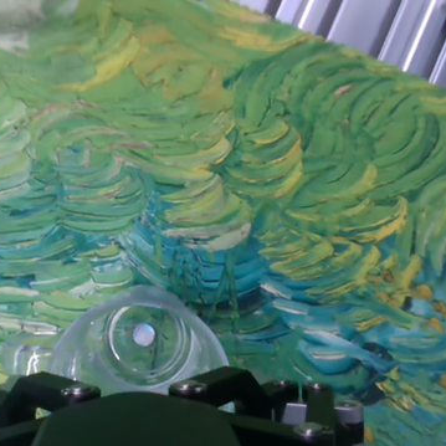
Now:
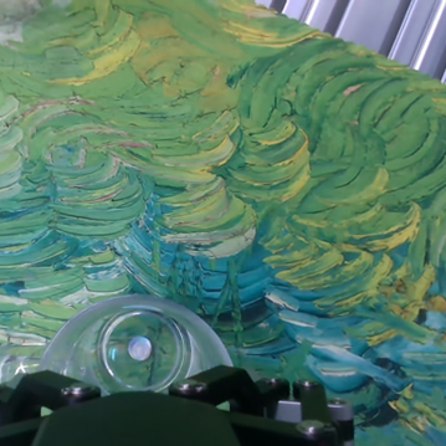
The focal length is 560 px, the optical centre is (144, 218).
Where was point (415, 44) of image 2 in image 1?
[404, 45]
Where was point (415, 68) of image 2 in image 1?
[403, 69]
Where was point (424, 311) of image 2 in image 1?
[409, 298]
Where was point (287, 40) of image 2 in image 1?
[280, 43]
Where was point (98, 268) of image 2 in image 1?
[104, 262]
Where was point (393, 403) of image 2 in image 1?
[380, 384]
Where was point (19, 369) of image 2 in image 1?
[32, 358]
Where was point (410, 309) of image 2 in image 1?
[396, 297]
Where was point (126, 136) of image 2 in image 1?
[127, 136]
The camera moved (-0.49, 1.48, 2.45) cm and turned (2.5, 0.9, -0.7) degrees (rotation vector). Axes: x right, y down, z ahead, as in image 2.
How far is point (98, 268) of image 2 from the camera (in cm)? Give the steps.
Match in image 1: (104, 262)
Lens distortion: small
Without the rotation = (104, 262) rotated by (-2.5, -0.9, 0.7) degrees = (94, 286)
Shift in y = 286 − 268 = 18 px
Pixels from centre = 286 − 218 = 68 px
Depth = (focal length × move down − pixels from centre × move ahead) / shift = (560 × 1.48 − 68 × 2.45) / 18 = (828.8 − 166.6) / 18 = 662.2 / 18 = 36.8 cm
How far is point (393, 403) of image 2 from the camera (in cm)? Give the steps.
Match in image 1: (380, 384)
Lens distortion: small
Without the rotation = (380, 384) rotated by (-2.5, -0.9, 0.7) degrees = (371, 413)
Shift in x = 371 − 393 = -22 px
Pixels from centre = 371 − 144 = 227 px
Depth = (focal length × move right − pixels from centre × move ahead) / shift = (560 × (-0.49) − 227 × 2.45) / (-22) = (-274.4 − 556.15) / (-22) = -830.55 / (-22) = 37.8 cm
